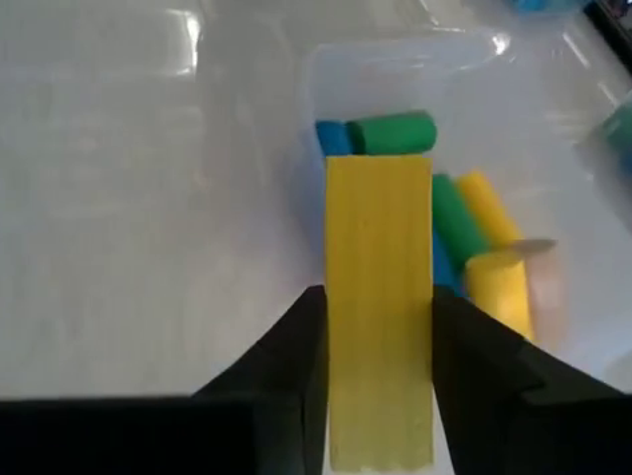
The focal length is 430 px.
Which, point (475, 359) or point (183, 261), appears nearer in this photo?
point (475, 359)

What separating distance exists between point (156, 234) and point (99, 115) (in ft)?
0.288

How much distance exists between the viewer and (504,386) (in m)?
0.063

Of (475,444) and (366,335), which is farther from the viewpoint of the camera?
(366,335)

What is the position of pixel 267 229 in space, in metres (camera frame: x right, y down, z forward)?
(-0.029, -0.005, 0.263)

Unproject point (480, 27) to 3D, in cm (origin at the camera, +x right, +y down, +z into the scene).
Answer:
(16.4, -20.9, 42.5)

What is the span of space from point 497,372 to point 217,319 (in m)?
0.186

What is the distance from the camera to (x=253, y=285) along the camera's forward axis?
0.803 feet

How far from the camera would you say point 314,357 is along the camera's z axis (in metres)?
0.068

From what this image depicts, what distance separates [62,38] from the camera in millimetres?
288

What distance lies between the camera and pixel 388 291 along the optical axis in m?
0.098

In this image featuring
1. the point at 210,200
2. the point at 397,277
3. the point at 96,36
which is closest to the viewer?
the point at 397,277

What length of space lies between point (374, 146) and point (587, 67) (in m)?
0.328

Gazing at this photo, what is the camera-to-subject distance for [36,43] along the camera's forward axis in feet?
0.919

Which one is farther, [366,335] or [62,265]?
[62,265]

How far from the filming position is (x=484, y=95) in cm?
37.8

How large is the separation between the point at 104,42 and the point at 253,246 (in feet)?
0.577

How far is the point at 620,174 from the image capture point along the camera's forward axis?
38.0cm

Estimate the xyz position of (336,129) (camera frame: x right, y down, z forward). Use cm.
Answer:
(1.2, -6.6, 26.6)

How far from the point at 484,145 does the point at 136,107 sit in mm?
259

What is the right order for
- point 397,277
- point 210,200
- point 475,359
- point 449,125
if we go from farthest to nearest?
point 449,125 > point 210,200 > point 397,277 > point 475,359

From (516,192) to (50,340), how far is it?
0.319 m

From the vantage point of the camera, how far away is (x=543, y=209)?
33.3 centimetres
